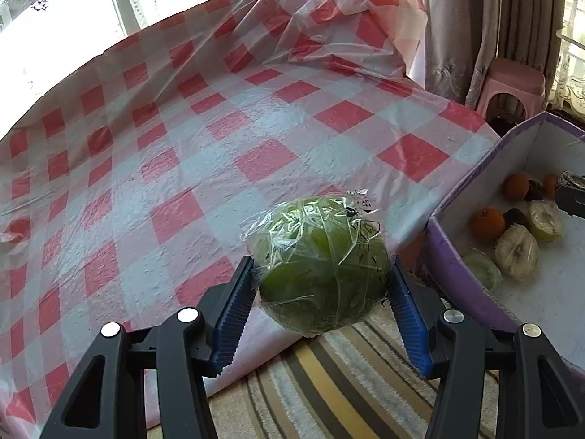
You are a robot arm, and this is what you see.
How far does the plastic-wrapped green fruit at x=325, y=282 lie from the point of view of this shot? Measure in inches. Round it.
Approx. 4in
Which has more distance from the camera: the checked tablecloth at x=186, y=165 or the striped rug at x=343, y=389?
The checked tablecloth
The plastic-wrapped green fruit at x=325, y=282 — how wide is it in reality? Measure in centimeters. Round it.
Approx. 5cm
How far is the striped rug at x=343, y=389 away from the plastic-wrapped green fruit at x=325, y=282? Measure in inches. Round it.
Approx. 4in
